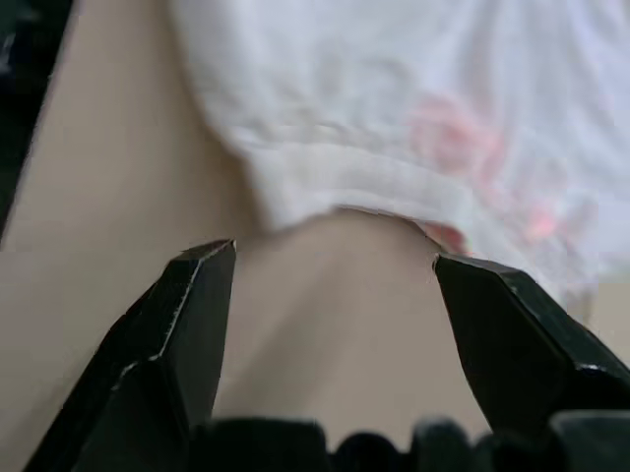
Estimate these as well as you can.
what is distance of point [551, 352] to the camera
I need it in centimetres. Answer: Roughly 6.0 centimetres.
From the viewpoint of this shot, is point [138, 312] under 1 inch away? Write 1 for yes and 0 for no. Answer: 0
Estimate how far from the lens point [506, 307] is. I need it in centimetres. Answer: 6.9 centimetres from the camera.
